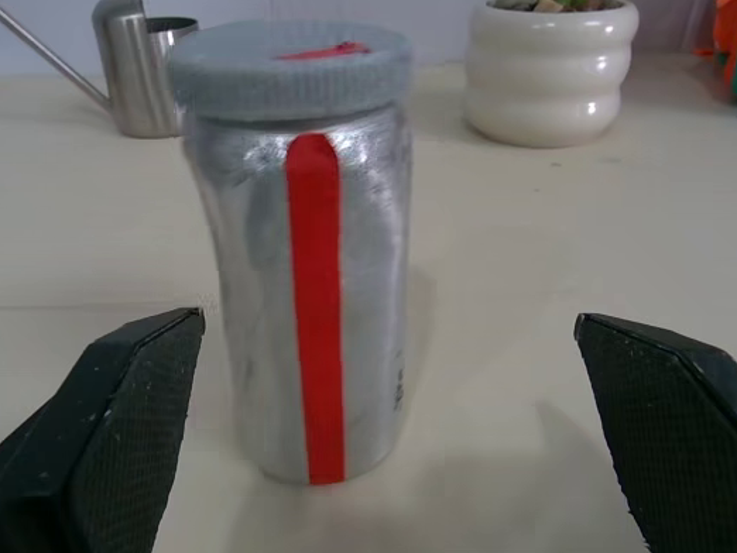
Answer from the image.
Q1. What's the distance from my viewpoint to the lid at (287, 69) in cm?
A1. 9.8 cm

Q2. Which has the larger depth value, the spot at (110, 459) or the spot at (206, 130)?
A2. the spot at (206, 130)

Q3. In this picture, how far from the camera is the jar at (309, 295) in cm?
A3. 11.6 cm

Q4. Seen from the camera, which is farther off, the spot at (493, 52) or the spot at (364, 95)?
A4. the spot at (493, 52)

